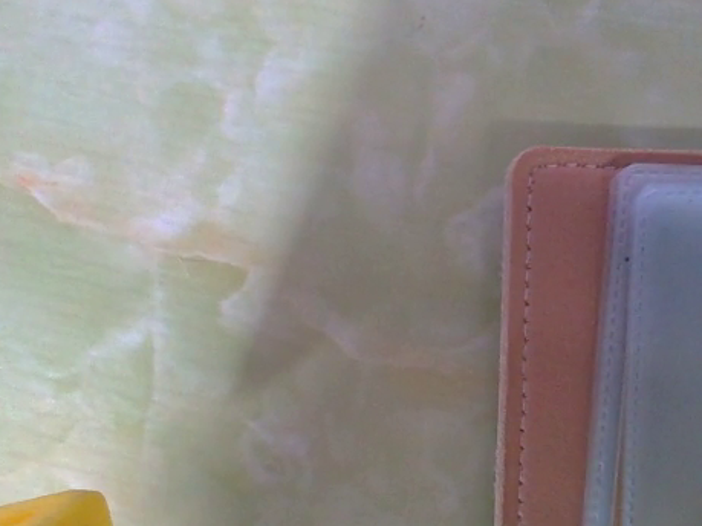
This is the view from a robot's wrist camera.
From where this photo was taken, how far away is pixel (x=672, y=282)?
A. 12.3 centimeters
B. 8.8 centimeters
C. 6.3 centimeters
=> B
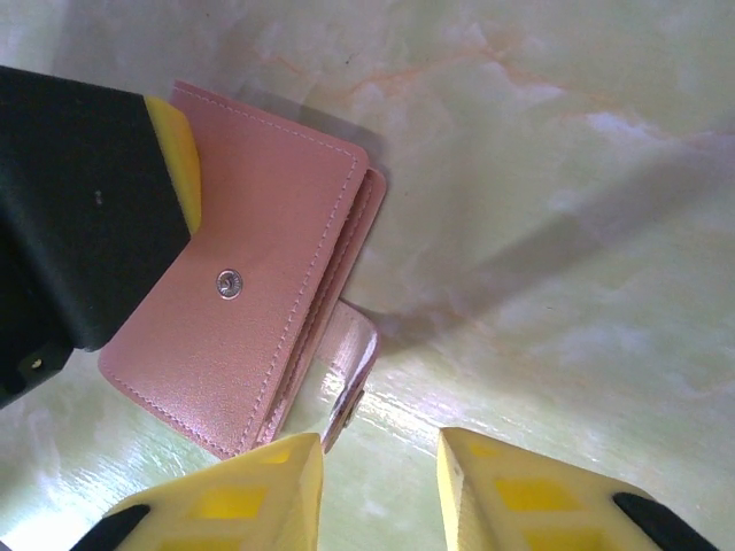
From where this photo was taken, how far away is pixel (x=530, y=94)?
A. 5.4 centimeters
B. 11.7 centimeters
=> B
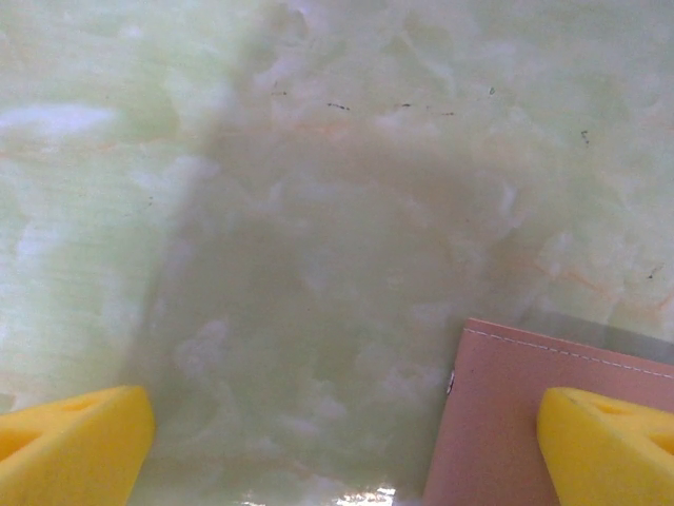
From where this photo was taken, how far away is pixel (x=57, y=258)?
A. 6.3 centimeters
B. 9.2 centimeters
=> B
